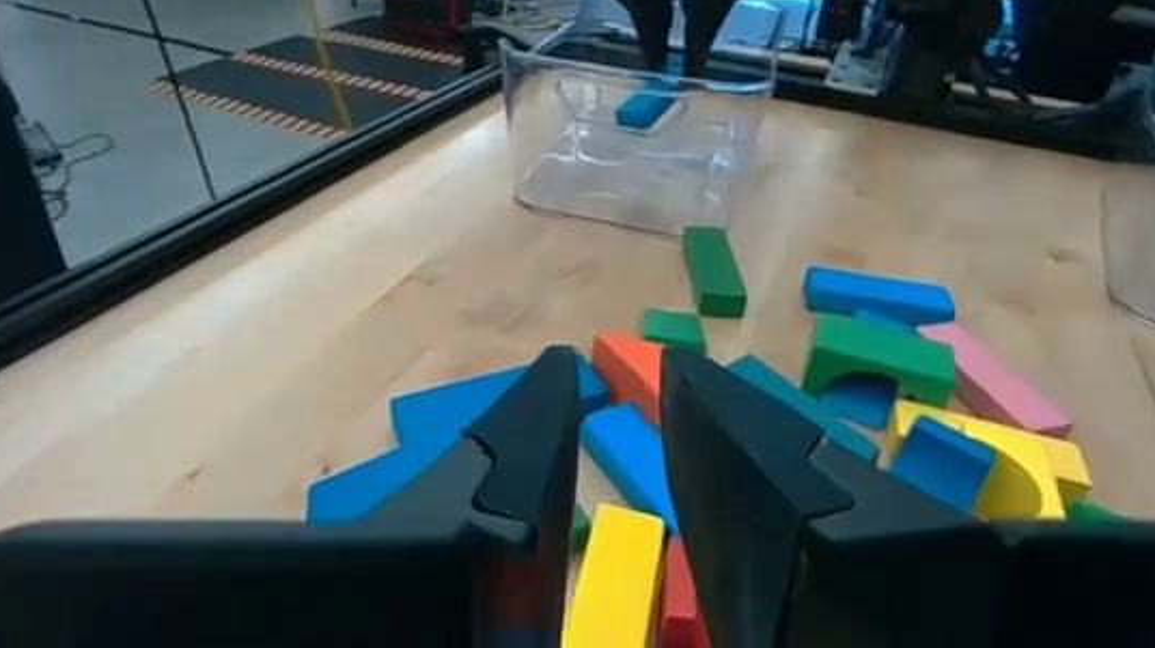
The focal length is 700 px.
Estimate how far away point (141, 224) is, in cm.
202.9
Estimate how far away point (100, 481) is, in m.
0.26
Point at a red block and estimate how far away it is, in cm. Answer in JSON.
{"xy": [682, 618], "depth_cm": 21.0}
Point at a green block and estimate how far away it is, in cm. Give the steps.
Pixel: (854, 347)
Opposite edges: (809, 353), (953, 366)
Size in the image = √((953 − 809)² + (366 − 353)²) = 145 px
Real size ≈ 6.1 cm
Distance = focal length × real size ÷ size in the image = 700 × 6.1 ÷ 145 = 29.4 cm
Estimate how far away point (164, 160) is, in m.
2.41
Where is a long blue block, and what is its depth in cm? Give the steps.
Pixel: (845, 291)
Opposite edges: (802, 286), (953, 308)
Size in the image = √((953 − 802)² + (308 − 286)²) = 153 px
Real size ≈ 7.8 cm
Distance = focal length × real size ÷ size in the image = 700 × 7.8 ÷ 153 = 35.7 cm
